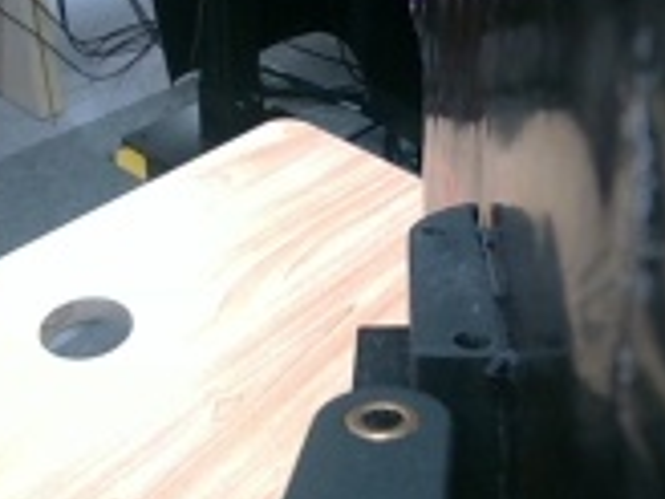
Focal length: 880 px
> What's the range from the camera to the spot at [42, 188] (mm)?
Roughly 1611 millimeters from the viewpoint.
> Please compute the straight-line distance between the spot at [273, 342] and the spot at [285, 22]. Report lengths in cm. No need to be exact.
Straight line: 128 centimeters.
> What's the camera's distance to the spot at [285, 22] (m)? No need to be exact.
Roughly 1.68 meters from the viewpoint.
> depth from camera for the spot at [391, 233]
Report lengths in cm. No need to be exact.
The depth is 58 centimeters.
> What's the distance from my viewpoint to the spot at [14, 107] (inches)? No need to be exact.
It's roughly 72 inches from the lens.
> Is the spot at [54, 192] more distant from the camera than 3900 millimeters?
No
